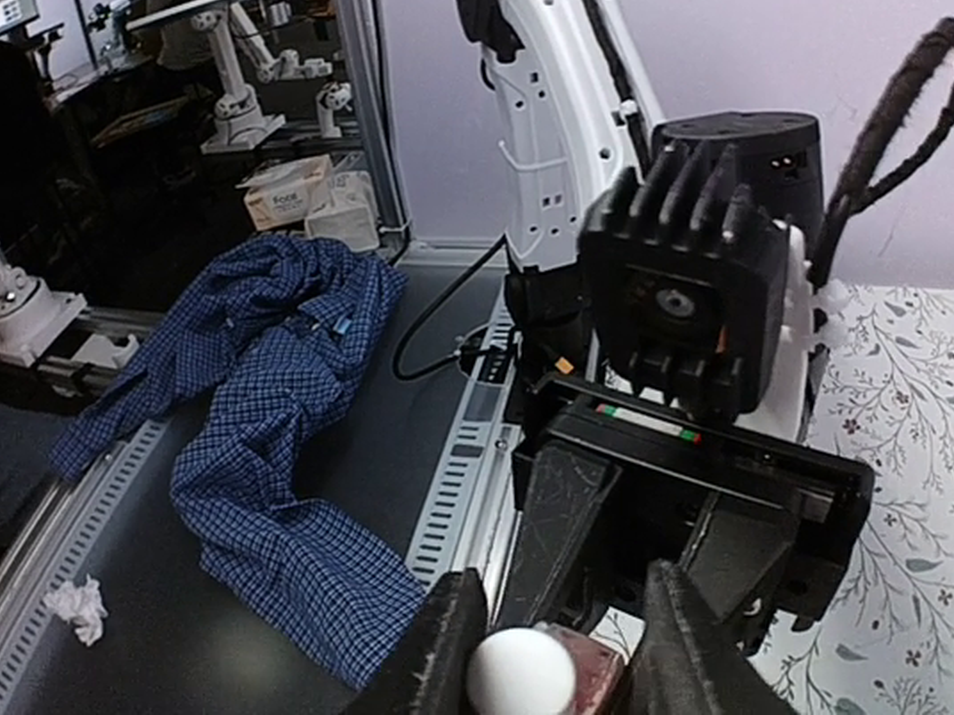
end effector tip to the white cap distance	19 mm
